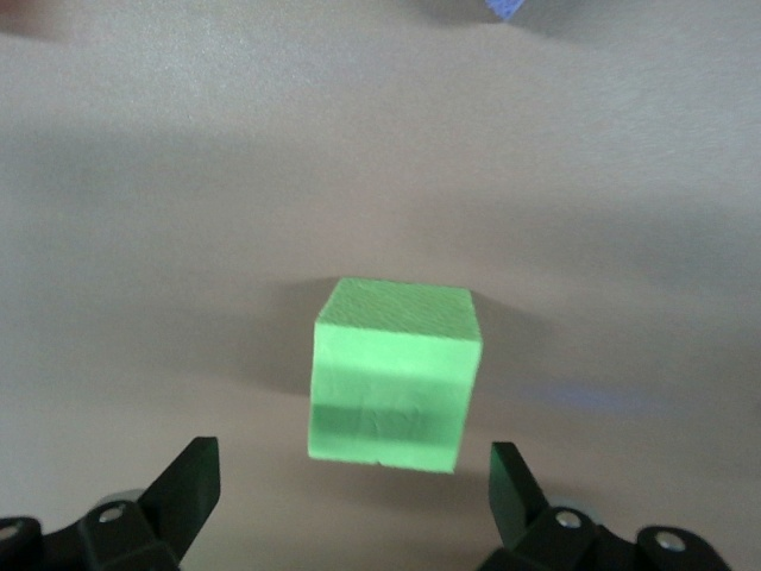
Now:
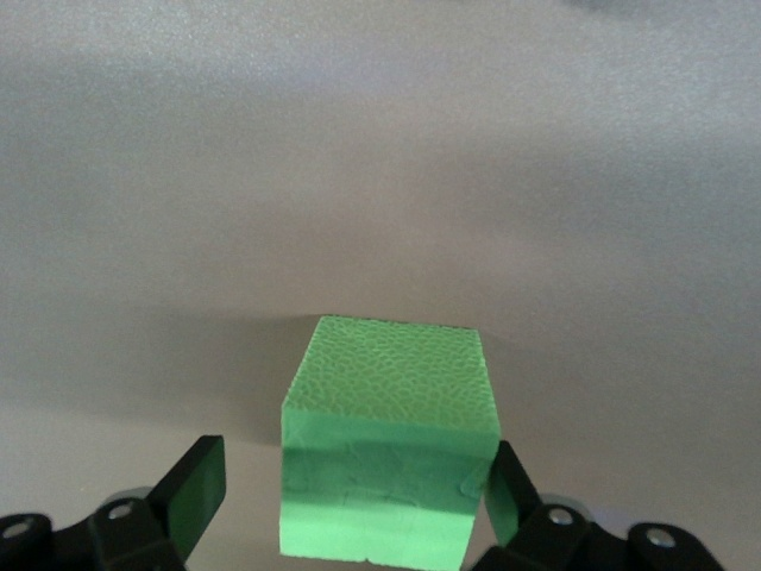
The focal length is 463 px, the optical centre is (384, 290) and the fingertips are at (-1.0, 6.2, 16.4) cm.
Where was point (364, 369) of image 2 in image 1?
[377, 307]
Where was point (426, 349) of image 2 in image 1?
[426, 298]
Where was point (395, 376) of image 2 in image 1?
[401, 311]
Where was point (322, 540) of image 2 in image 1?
[342, 444]
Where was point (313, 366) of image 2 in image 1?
[337, 303]
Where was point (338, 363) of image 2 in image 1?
[356, 303]
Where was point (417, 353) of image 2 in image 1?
[419, 300]
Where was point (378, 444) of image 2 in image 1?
[388, 353]
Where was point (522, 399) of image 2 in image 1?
[507, 349]
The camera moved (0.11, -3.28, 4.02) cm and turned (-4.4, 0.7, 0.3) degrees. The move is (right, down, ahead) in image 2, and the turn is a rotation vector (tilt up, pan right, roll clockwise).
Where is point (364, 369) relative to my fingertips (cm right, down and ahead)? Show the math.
In image 1: (377, 307)
Lens distortion: small
Corrected for the turn = (377, 307) rotated by (4.4, -0.7, -0.3) degrees = (371, 271)
Disparity in y = 271 − 369 = -98 px
Pixels from centre = 271 − 290 = -19 px
Depth = (focal length × move down − pixels from centre × move ahead) ÷ disparity = (463 × (-3.28) − (-19) × 4.02) ÷ (-98) = (-1518.64 − (-76.38)) ÷ (-98) = -1442.26 ÷ (-98) = 14.7 cm
Right of the camera = (x − centre x) × depth ÷ focal length = (364 − 384) × 14.7 ÷ 463 = -0.6 cm
Down from the camera = (y − centre y) × depth ÷ focal length = (369 − 290) × 14.7 ÷ 463 = 2.5 cm
Offset = (right, down, depth) − fingertips = (-0.6, 2.5, 14.7) − (-1.0, 6.2, 16.4) = (0.4, -3.7, -1.7) cm
Would the fingertips close on that exact spot? no
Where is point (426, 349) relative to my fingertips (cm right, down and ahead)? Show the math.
In image 1: (426, 298)
Lens distortion: small
Corrected for the turn = (426, 298) rotated by (4.4, -0.7, -0.3) degrees = (420, 262)
Disparity in y = 262 − 349 = -87 px
Pixels from centre = 262 − 290 = -28 px
Depth = (focal length × move down − pixels from centre × move ahead) ÷ disparity = (463 × (-3.28) − (-28) × 4.02) ÷ (-87) = (-1518.64 − (-112.56)) ÷ (-87) = -1406.08 ÷ (-87) = 16.2 cm
Right of the camera = (x − centre x) × depth ÷ focal length = (426 − 384) × 16.2 ÷ 463 = 1.5 cm
Down from the camera = (y − centre y) × depth ÷ focal length = (349 − 290) × 16.2 ÷ 463 = 2.1 cm
Offset = (right, down, depth) − fingertips = (1.5, 2.1, 16.2) − (-1.0, 6.2, 16.4) = (2.5, -4.1, -0.2) cm
Would the fingertips close on that exact spot? no
